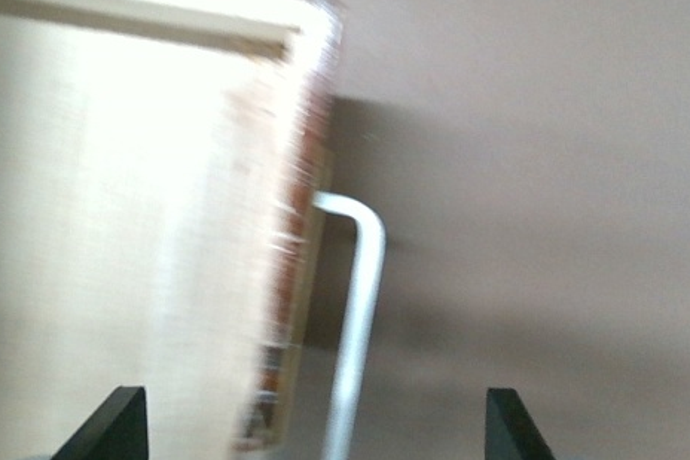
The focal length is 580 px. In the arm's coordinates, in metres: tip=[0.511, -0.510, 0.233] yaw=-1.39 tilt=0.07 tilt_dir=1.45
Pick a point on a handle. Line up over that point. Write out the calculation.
Handle: pixel (371, 232)
Where the gripper would land: (362, 249)
Error right in the picture ≈ 0.010 m
Error up in the picture ≈ 0.028 m
Picture right, in the arm's axes = (cos(yaw), sin(yaw)) = (cos(-1.39), sin(-1.39)) = (0.180, -0.984)
Picture up, in the arm's axes = (-sin(yaw), cos(yaw)) = (0.984, 0.180)
Move = error right * picture right + error up * picture up = 0.010 * (0.180, -0.984) + 0.028 * (0.984, 0.180) = (0.029, -0.005) m
New position = tip + move = (0.511, -0.510) + (0.029, -0.005) = (0.540, -0.515) m
Length of the move = sqrt(0.029^2 + (-0.005)^2) = 0.029 m
Lined up to begin with (within 0.02 m)? 0.029 >= 0.02, so no
